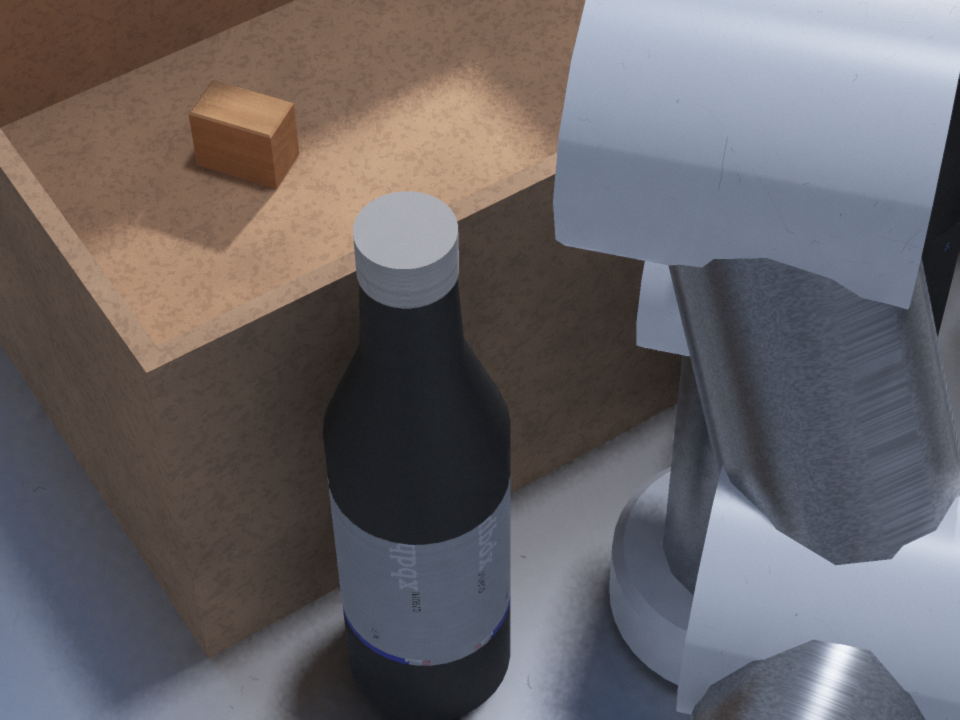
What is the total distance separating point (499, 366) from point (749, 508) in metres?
0.31

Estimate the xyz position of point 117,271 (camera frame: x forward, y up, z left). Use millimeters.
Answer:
(895, 38, 154)

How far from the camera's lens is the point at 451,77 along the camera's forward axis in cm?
96.7

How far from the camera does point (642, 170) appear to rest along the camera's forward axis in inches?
16.30

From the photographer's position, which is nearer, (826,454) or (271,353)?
(826,454)

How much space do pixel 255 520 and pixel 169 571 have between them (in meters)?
0.05

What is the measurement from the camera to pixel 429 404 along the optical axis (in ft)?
2.09

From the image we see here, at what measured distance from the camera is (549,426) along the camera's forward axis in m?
0.81

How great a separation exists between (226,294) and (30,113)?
145 mm

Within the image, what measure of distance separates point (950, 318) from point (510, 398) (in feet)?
0.70

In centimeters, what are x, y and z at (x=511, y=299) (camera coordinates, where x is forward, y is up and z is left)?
(73.3, 2.1, -1.1)

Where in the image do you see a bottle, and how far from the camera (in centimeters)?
[419,476], 64.9 centimeters

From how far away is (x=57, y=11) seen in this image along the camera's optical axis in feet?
3.03

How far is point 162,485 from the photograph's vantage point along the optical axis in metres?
0.71

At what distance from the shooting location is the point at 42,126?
95.0 cm

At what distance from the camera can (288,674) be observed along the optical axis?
0.78m

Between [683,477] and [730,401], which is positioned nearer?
[730,401]

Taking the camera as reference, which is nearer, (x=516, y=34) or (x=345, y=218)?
(x=345, y=218)
